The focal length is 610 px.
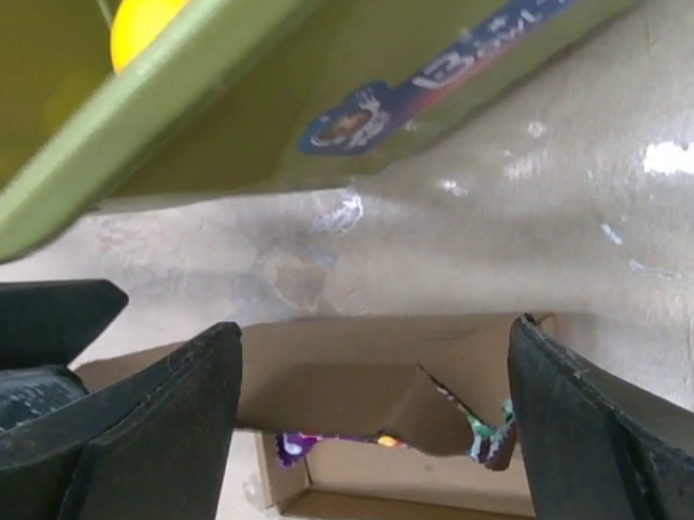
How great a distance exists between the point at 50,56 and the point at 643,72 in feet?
0.684

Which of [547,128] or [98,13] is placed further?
[98,13]

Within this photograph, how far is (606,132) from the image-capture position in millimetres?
211

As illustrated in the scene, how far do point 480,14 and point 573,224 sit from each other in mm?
110

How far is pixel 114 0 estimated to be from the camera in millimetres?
259

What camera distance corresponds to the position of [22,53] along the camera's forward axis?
214 mm

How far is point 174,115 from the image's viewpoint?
9.8 centimetres

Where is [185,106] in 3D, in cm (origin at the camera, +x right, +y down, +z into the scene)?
(-2.5, -2.4, 9.7)

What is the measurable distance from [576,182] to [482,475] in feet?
0.407

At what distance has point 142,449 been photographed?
87 mm

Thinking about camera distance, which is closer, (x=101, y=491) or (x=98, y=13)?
(x=101, y=491)

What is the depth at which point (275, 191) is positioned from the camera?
7.67 inches

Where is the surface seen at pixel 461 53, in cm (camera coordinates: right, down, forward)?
(2.9, -5.1, 15.1)

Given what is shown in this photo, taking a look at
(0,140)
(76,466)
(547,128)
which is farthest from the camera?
(547,128)

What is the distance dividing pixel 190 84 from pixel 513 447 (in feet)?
0.596

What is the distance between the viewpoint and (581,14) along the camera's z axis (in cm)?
16.7

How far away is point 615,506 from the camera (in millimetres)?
79

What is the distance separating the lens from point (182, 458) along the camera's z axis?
4.09 inches

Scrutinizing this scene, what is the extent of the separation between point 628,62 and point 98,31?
0.660 ft

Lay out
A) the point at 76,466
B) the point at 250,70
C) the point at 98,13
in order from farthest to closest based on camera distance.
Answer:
the point at 98,13 → the point at 250,70 → the point at 76,466

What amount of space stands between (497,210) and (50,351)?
175mm

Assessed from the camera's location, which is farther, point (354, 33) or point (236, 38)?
point (354, 33)

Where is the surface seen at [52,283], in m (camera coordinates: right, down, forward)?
(-0.104, 0.008, 0.220)
